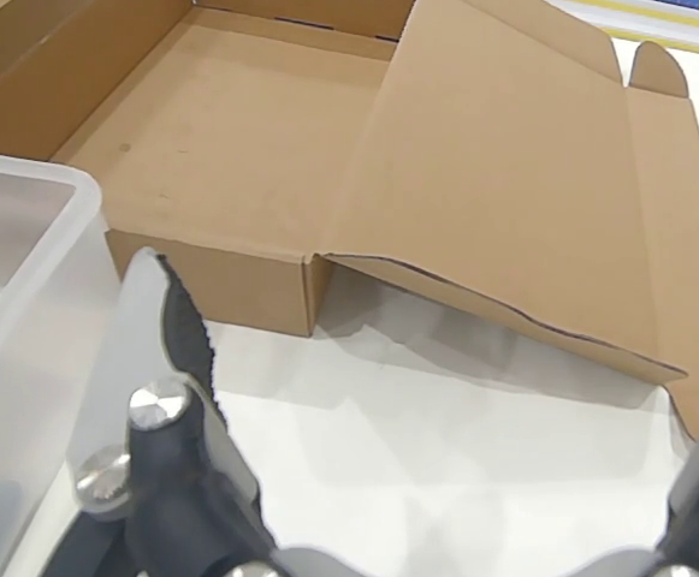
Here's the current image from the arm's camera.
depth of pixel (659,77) 46.2 cm
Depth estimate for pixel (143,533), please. 8.1 cm
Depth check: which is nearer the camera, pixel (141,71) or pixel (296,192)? pixel (296,192)
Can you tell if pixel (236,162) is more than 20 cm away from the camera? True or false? true
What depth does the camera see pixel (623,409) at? 29.9 cm
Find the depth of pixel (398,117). 34.6 cm
